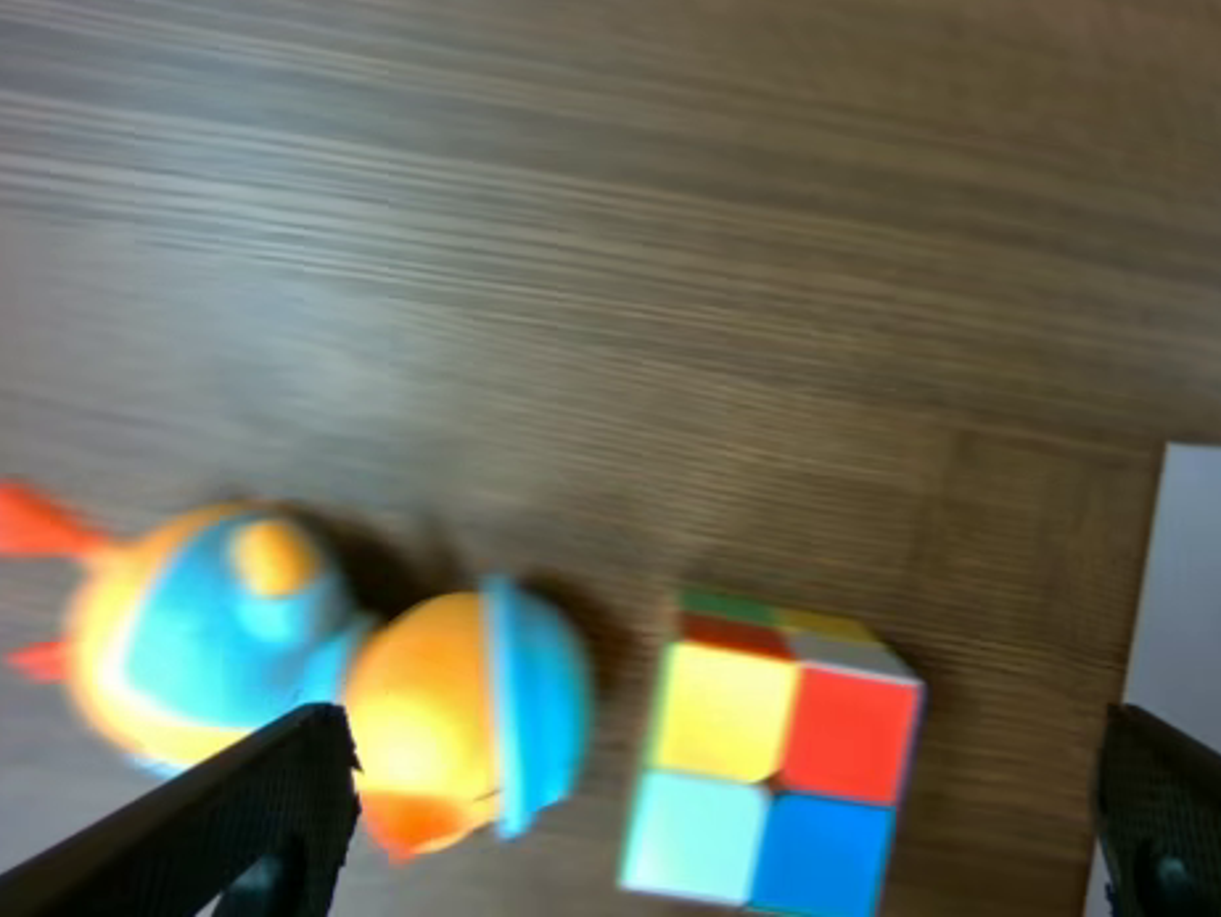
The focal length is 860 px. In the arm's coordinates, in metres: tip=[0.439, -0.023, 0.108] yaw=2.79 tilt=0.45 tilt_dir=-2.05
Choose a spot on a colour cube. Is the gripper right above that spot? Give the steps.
Colour cube: pixel (788, 701)
Spot straight below the gripper: (695, 587)
Error right in the image ≈ 0.017 m
Error up in the image ≈ -0.016 m
Image right, in the arm's axes = (cos(yaw), sin(yaw)) = (cos(2.79), sin(2.79)) = (-0.939, 0.344)
Image up, in the arm's axes = (-sin(yaw), cos(yaw)) = (-0.344, -0.939)
Move = error right * image right + error up * image up = 0.017 * (-0.939, 0.344) + (-0.016) * (-0.344, -0.939) = (-0.010, 0.021) m
Goal = tip + move = (0.439, -0.023) + (-0.010, 0.021) = (0.429, -0.002) m
Length of the move = sqrt((-0.010)^2 + 0.021^2) = 0.023 m
Lined up (within 0.02 m)? 0.023 >= 0.02, so no
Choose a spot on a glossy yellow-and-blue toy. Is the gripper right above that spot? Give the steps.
Glossy yellow-and-blue toy: pixel (218, 635)
Spot straight below the gripper: (695, 587)
Error right in the image ≈ -0.090 m
Error up in the image ≈ -0.003 m
Image right, in the arm's axes = (cos(yaw), sin(yaw)) = (cos(2.79), sin(2.79)) = (-0.939, 0.344)
Image up, in the arm's axes = (-sin(yaw), cos(yaw)) = (-0.344, -0.939)
Move = error right * image right + error up * image up = -0.090 * (-0.939, 0.344) + (-0.003) * (-0.344, -0.939) = (0.086, -0.028) m
Goal = tip + move = (0.439, -0.023) + (0.086, -0.028) = (0.525, -0.051) m
Length of the move = sqrt(0.086^2 + (-0.028)^2) = 0.090 m
Lined up (within 0.02 m)? 0.090 >= 0.02, so no
